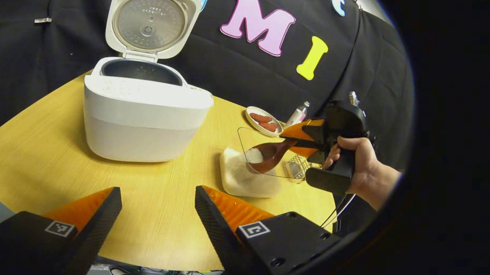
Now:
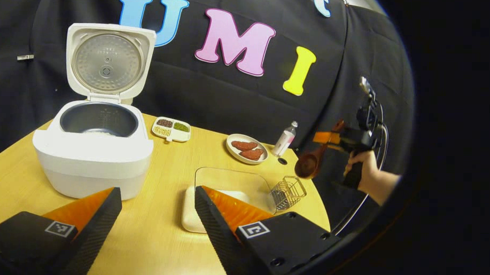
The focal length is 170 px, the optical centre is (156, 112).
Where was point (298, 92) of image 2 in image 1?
[309, 76]
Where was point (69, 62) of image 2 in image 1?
[110, 18]
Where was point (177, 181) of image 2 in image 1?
[209, 145]
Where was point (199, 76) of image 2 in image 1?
[221, 48]
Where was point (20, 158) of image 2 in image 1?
[42, 118]
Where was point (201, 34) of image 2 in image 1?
[228, 12]
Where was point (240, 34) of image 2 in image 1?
[263, 16]
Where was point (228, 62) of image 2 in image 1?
[250, 39]
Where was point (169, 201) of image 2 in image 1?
[206, 164]
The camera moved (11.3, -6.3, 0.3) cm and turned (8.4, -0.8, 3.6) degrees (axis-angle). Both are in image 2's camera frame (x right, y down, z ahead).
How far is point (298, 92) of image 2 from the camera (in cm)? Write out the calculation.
Match in image 1: (309, 76)
Lens distortion: too large to triangulate
Estimated depth ≈ 67.4 cm
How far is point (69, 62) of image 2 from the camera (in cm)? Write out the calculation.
Match in image 1: (110, 18)
Lens distortion: too large to triangulate
Estimated depth ≈ 42.0 cm
